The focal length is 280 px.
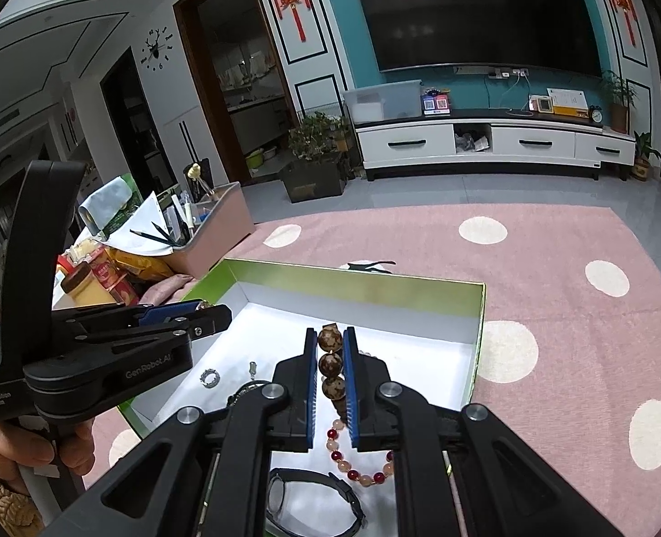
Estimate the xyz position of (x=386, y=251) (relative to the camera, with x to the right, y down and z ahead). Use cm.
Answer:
(7.5, -2.3, 37.3)

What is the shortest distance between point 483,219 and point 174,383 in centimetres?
46.3

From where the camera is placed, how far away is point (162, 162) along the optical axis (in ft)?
11.115

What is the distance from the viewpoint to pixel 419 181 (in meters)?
1.631

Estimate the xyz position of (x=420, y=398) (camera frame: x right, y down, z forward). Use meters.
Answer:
(0.027, 0.039, 0.076)

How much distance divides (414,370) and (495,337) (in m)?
0.084

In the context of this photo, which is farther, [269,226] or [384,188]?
[384,188]

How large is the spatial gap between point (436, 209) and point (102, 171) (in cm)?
388.7

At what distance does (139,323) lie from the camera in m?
0.152

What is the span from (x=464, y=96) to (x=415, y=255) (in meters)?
1.795

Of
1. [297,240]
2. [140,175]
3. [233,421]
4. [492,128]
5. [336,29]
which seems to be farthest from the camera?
[140,175]

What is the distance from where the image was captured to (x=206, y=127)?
223.9 cm

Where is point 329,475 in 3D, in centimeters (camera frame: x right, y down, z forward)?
(-0.1, 14.0, 15.1)

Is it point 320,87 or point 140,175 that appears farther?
point 140,175

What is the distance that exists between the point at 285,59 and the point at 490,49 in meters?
1.465

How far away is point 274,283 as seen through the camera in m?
0.294

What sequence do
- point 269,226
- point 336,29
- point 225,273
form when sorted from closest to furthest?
point 225,273 → point 269,226 → point 336,29

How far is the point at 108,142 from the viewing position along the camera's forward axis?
2493 mm

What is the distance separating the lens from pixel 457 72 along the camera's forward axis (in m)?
1.381

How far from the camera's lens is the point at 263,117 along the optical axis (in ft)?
10.278

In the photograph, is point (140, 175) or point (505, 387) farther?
point (140, 175)

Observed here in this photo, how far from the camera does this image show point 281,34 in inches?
59.41

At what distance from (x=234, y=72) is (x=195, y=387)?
174.88 inches
